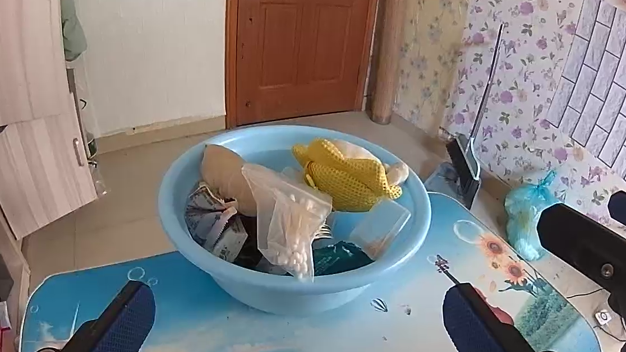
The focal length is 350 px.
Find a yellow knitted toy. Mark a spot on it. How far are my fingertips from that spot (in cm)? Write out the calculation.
Where the fingertips would meet: pixel (297, 275), depth ~ 13.1 cm
Yellow knitted toy: pixel (356, 185), depth ~ 29.4 cm
Ahead = object depth - fingertip depth = 29.4 - 13.1 = 16.3 cm
Right of the fingertips ~ 5.1 cm
Down from the fingertips ~ -3.5 cm
Distance = sqrt(ahead**2 + right**2 + down**2) = sqrt(16.3**2 + 5.1**2 + (-3.5)**2) = 17.4 cm
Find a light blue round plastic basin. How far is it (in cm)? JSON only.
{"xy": [259, 144], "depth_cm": 40.9}
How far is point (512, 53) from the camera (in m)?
1.22
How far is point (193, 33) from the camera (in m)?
1.45
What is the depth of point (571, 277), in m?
1.05
